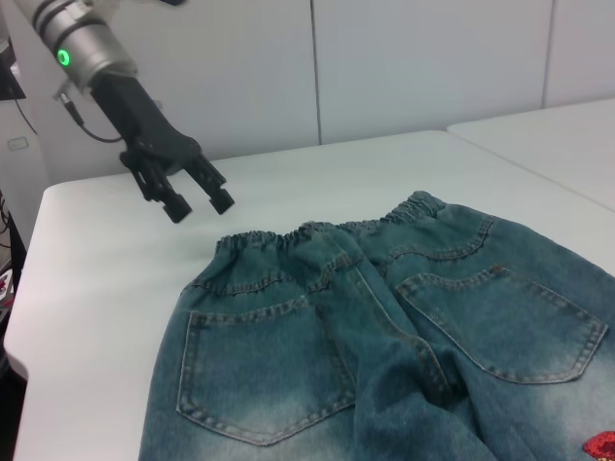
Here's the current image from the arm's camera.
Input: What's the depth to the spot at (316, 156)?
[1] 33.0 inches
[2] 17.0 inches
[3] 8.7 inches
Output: [1] 33.0 inches
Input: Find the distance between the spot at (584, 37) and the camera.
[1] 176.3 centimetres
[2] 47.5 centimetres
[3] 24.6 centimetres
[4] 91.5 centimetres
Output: [4] 91.5 centimetres
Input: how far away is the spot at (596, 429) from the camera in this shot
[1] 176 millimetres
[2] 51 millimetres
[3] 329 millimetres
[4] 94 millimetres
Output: [3] 329 millimetres
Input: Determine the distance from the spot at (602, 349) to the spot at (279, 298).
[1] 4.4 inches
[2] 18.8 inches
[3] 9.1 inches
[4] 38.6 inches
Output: [3] 9.1 inches
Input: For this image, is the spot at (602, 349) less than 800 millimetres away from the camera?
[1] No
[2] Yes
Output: [2] Yes
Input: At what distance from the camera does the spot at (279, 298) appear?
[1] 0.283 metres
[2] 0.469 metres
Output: [2] 0.469 metres
